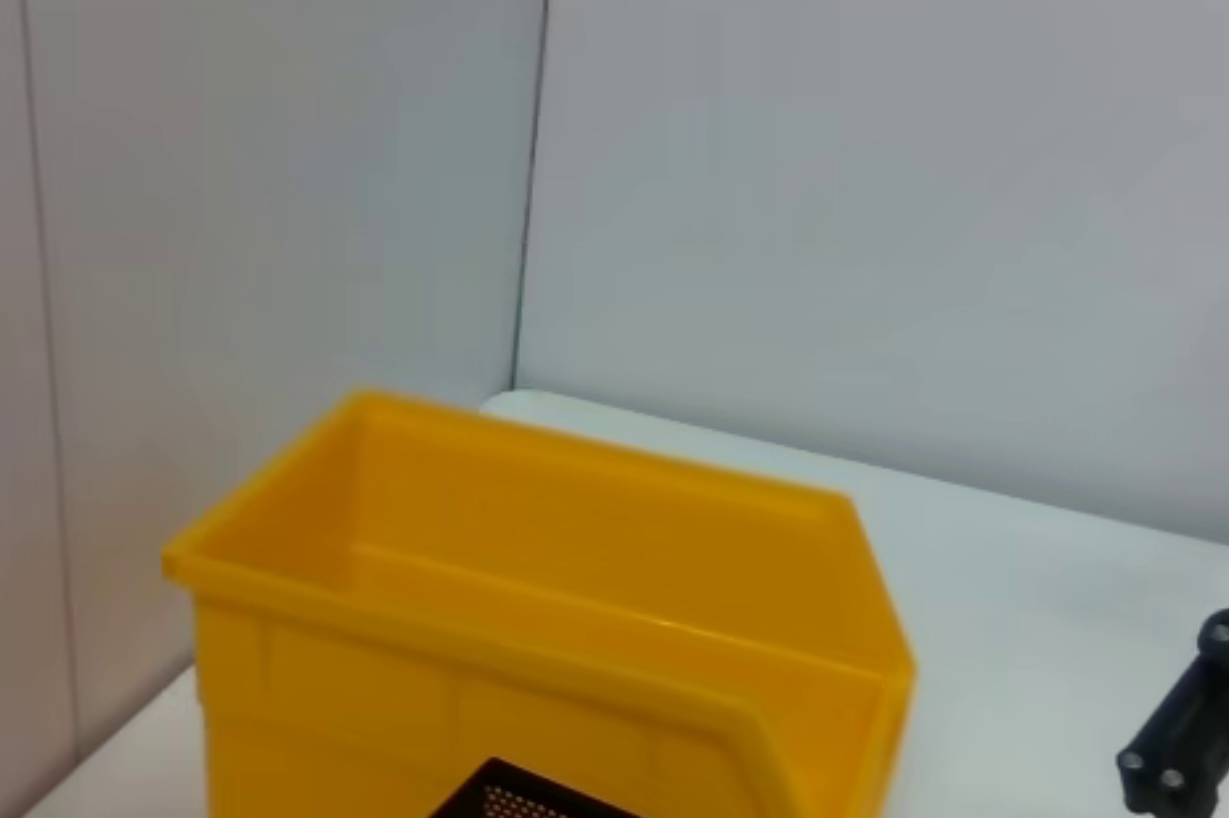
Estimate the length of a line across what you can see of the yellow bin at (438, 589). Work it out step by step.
True size ~ 23.5 cm
Edges: (166, 567), (887, 772)
Size in pixels = sqrt((887 - 166)**2 + (772 - 567)**2) = 750 px
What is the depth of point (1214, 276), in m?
0.755
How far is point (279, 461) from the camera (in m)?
0.532
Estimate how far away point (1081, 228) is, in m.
0.765
